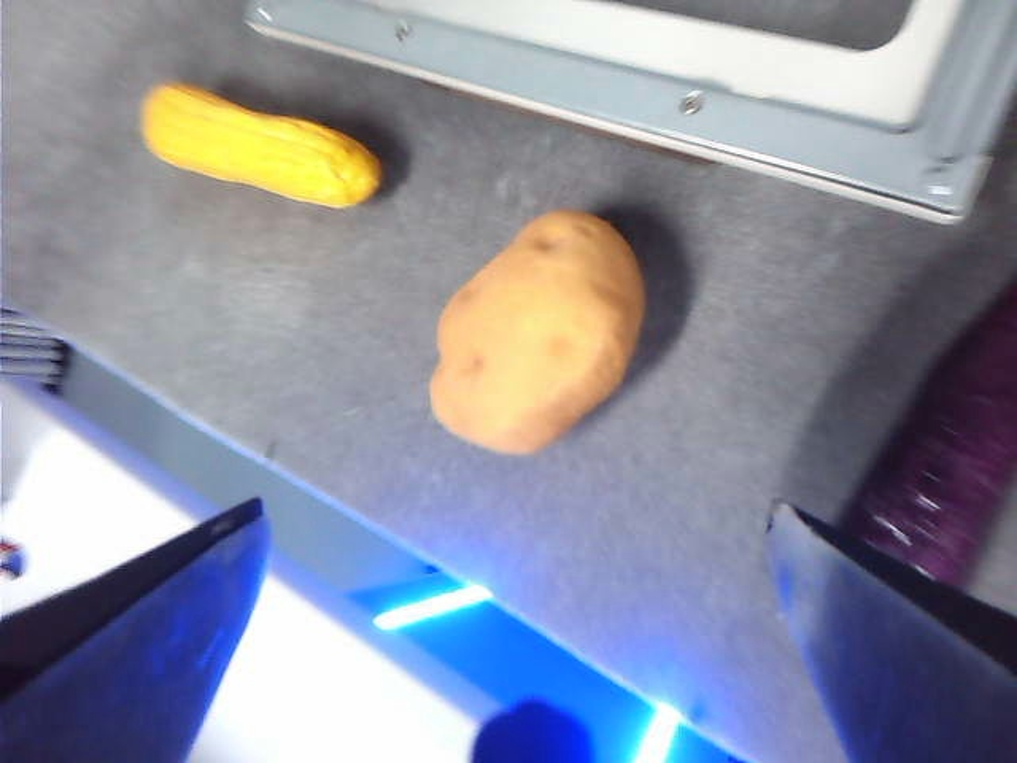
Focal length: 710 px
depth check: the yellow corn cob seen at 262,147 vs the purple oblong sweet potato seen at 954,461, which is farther the yellow corn cob
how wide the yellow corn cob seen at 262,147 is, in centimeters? 3 cm
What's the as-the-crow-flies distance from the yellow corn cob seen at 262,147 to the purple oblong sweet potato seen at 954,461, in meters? 0.29 m
